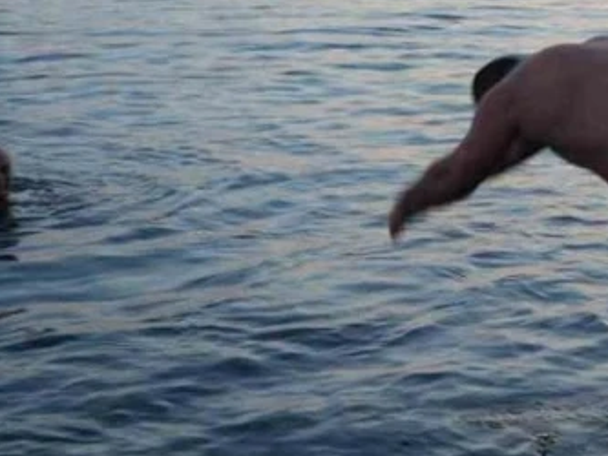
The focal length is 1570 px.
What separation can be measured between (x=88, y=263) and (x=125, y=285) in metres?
0.86

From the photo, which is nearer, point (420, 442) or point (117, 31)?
point (420, 442)

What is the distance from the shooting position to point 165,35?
29404 millimetres

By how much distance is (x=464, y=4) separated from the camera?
33.4 metres

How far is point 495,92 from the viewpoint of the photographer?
701cm

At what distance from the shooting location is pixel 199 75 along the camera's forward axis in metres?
24.4

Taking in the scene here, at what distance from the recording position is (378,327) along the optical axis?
439 inches

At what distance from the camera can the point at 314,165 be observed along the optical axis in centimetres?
1749

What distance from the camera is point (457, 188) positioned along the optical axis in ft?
23.8

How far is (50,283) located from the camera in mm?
12605

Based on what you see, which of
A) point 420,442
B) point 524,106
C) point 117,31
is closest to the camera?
point 524,106

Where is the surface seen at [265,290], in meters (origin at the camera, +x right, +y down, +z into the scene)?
(-0.29, 0.49, 12.27)

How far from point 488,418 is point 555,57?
9.51 ft

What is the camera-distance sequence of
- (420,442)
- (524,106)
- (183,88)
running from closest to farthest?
1. (524,106)
2. (420,442)
3. (183,88)

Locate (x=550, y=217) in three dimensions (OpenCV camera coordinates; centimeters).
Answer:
(237, -10, 1491)

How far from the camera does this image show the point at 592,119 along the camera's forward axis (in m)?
6.86

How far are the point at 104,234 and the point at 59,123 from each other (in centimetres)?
632

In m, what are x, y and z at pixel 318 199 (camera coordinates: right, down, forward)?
(0.15, -0.28, 15.64)

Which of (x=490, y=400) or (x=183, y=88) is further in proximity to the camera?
(x=183, y=88)

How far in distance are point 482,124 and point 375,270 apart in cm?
587

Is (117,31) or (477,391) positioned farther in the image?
(117,31)

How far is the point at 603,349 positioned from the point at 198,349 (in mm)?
2730

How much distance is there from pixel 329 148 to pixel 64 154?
299 centimetres
